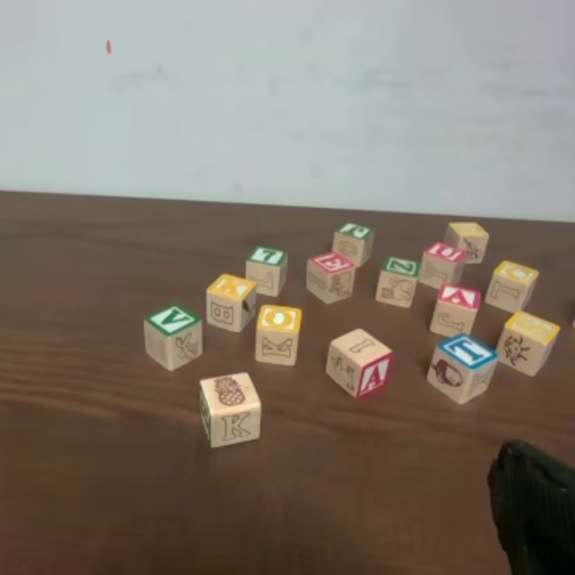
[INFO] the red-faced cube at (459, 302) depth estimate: 391 mm
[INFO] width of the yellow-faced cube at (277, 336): 29 mm
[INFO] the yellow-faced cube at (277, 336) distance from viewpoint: 359 mm
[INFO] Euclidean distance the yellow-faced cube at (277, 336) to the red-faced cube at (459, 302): 145 mm
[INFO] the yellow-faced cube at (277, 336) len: 41 mm
